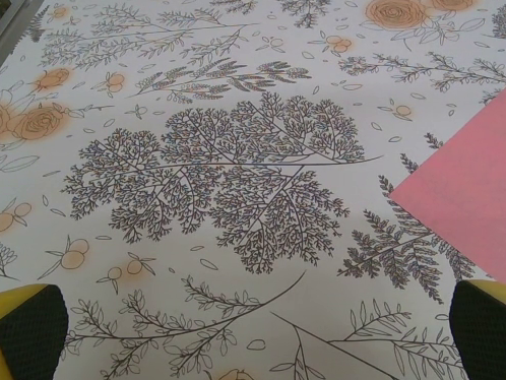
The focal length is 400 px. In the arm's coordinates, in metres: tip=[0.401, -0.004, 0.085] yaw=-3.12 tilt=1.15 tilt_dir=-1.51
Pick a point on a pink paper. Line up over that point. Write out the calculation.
Pink paper: at (493, 192)
Spot straight below the gripper: (273, 366)
Error right in the picture ≈ 0.104 m
Error up in the picture ≈ 0.068 m
Picture right, in the arm's axes = (cos(yaw), sin(yaw)) = (cos(-3.12), sin(-3.12)) = (-1.000, -0.022)
Picture up, in the arm's axes = (-sin(yaw), cos(yaw)) = (0.022, -1.000)
Move = error right × picture right + error up × picture up = 0.104 × (-1.000, -0.022) + 0.068 × (0.022, -1.000) = (-0.103, -0.070) m
Target = tip + move = (0.401, -0.004) + (-0.103, -0.070) = (0.298, -0.074) m
Distance to move = √((-0.103)² + (-0.070)²) = 0.125 m
Already lined up (within 0.02 m)? 0.125 ≥ 0.02, so no
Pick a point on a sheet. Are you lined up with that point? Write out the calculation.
Sheet: at (188, 146)
Spot straight below the gripper: (273, 366)
Error right in the picture ≈ -0.041 m
Error up in the picture ≈ 0.108 m
Picture right, in the arm's axes = (cos(yaw), sin(yaw)) = (cos(-3.12), sin(-3.12)) = (-1.000, -0.022)
Picture up, in the arm's axes = (-sin(yaw), cos(yaw)) = (0.022, -1.000)
Move = error right × picture right + error up × picture up = -0.041 × (-1.000, -0.022) + 0.108 × (0.022, -1.000) = (0.043, -0.107) m
Target = tip + move = (0.401, -0.004) + (0.043, -0.107) = (0.444, -0.111) m
Distance to move = √(0.043² + (-0.107)²) = 0.115 m
Lined up (within 0.02 m)? 0.115 ≥ 0.02, so no
